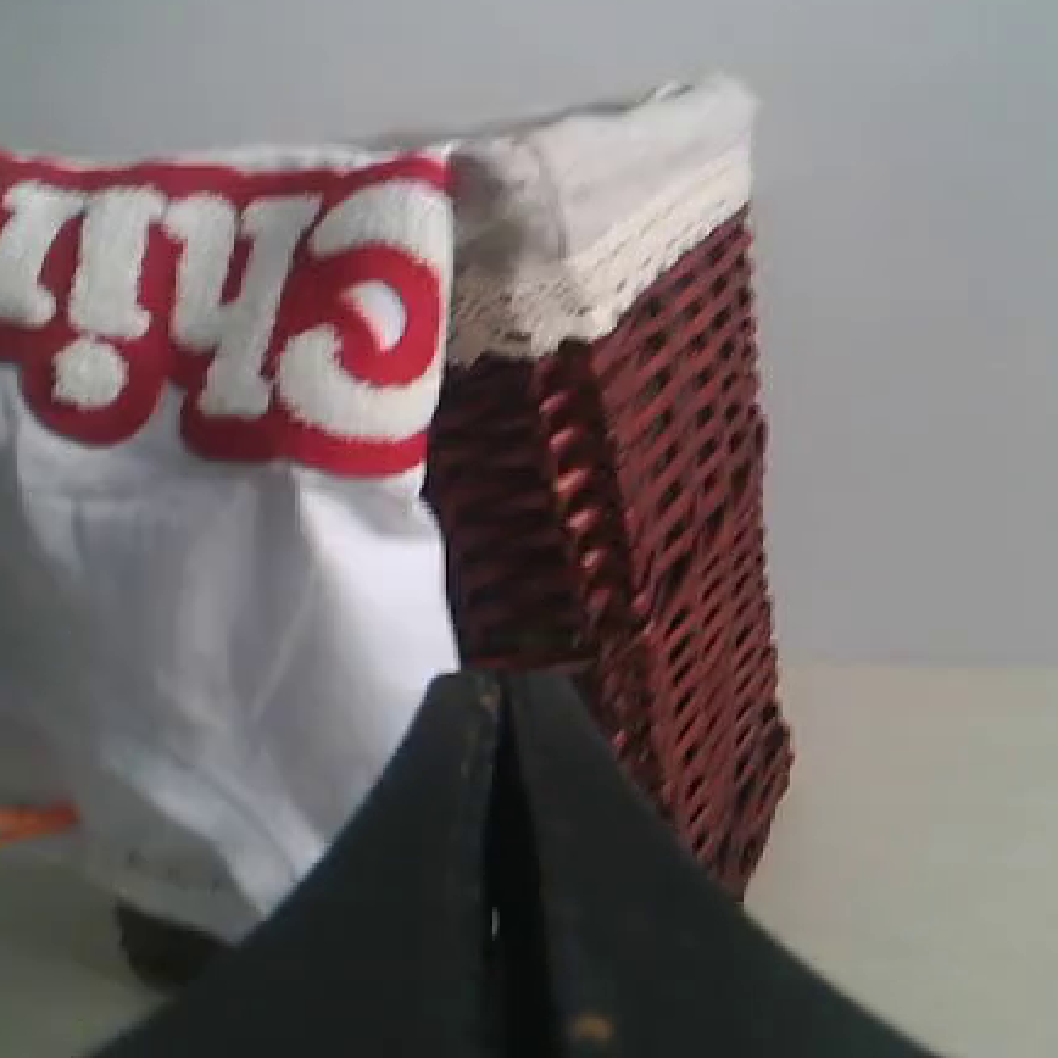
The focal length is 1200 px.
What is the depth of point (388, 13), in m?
0.654
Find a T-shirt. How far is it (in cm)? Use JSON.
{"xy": [113, 522], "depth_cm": 32.7}
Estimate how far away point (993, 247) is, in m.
0.602
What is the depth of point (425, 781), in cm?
9.2
